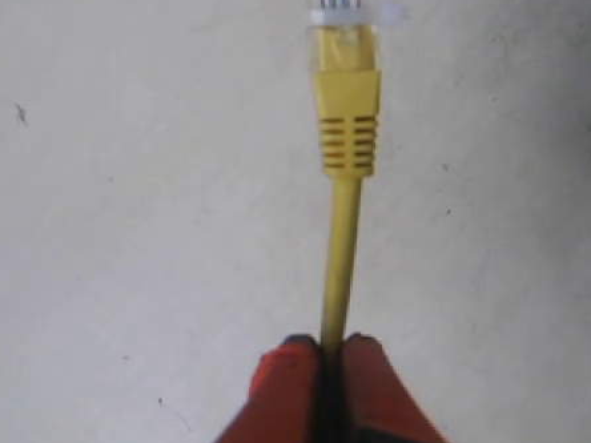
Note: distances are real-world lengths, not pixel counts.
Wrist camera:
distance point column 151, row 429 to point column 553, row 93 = 169 millimeters
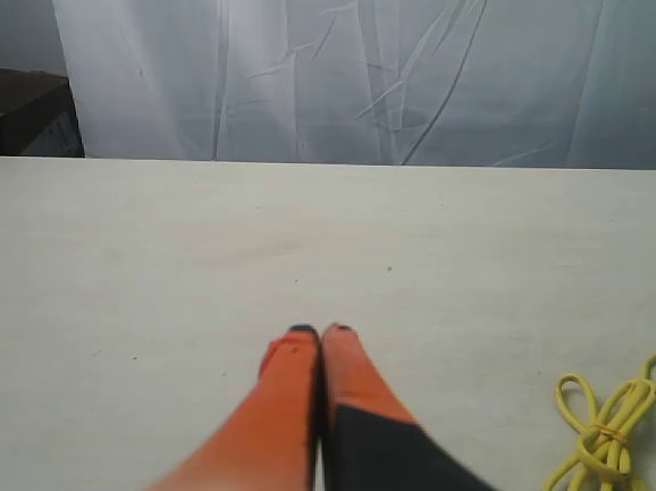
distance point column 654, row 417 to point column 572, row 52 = 544 millimeters
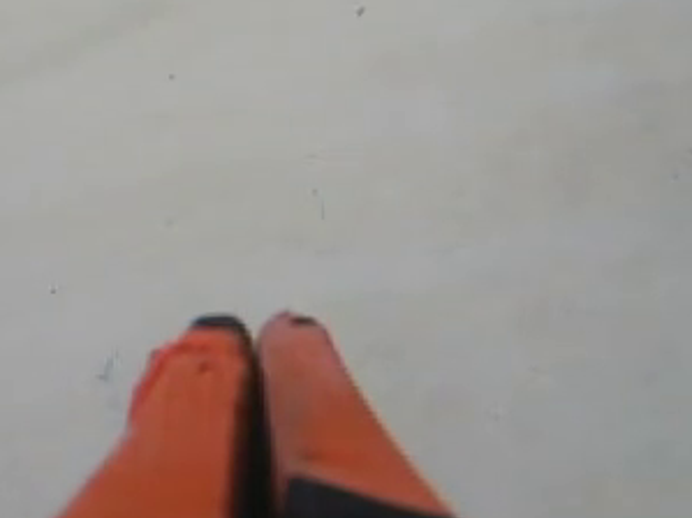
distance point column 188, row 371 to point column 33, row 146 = 345 millimeters
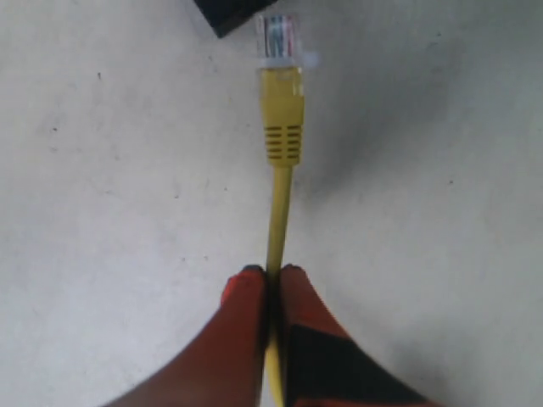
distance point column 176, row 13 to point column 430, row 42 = 88 millimeters
